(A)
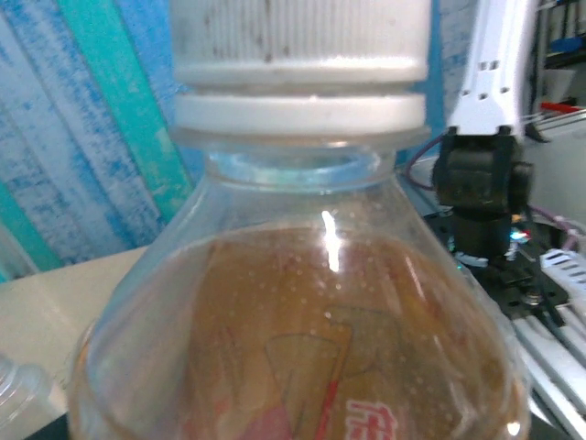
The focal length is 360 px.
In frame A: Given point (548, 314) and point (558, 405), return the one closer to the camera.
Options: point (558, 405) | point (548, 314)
point (558, 405)
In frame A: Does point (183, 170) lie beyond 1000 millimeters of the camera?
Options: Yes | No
No
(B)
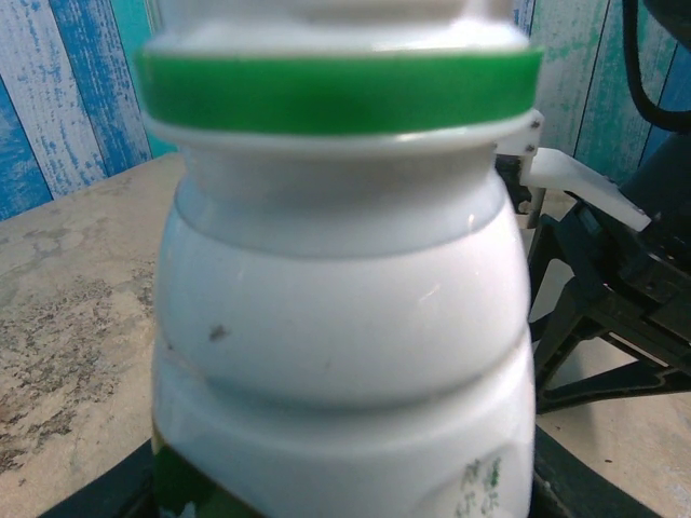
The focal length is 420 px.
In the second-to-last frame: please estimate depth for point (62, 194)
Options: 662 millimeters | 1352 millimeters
662 millimeters
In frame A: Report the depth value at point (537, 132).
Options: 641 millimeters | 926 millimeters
641 millimeters
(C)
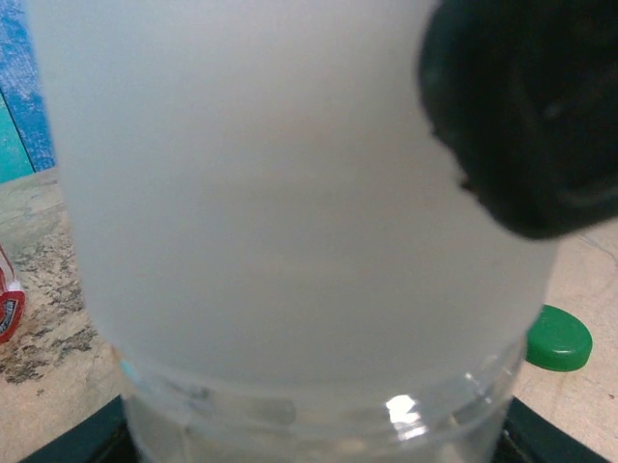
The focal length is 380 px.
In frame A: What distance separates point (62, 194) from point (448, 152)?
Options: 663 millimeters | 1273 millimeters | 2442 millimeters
663 millimeters
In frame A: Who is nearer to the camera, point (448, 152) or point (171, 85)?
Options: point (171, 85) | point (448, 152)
point (448, 152)
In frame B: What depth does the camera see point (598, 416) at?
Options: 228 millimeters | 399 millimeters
228 millimeters
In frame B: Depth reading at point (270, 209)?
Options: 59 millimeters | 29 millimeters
59 millimeters
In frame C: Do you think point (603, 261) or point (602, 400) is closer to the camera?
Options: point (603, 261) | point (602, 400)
point (602, 400)
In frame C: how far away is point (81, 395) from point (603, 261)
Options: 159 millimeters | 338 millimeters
338 millimeters
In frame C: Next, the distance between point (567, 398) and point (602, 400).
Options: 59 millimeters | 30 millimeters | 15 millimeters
15 millimeters
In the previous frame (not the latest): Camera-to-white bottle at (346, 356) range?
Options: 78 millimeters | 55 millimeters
55 millimeters
